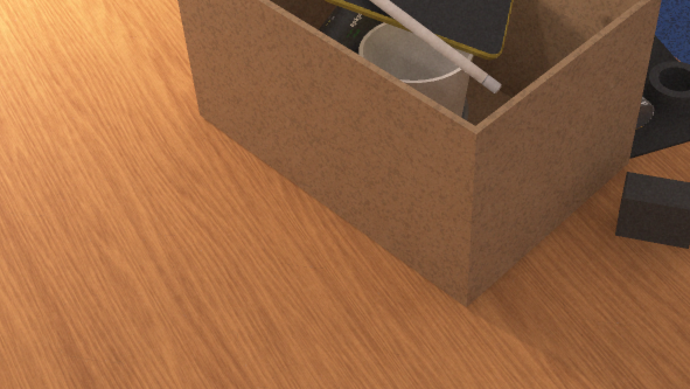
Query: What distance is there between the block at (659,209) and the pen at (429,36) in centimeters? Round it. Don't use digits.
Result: Twenty-one centimetres.
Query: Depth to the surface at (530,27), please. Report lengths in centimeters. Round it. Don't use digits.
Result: Eighty-five centimetres.
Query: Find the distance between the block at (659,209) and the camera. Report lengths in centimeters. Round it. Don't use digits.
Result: Seventy-eight centimetres.
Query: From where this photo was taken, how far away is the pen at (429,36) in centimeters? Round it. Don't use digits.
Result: Seventy-five centimetres.
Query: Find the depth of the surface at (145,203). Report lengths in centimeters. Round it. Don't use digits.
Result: Eighty-six centimetres.
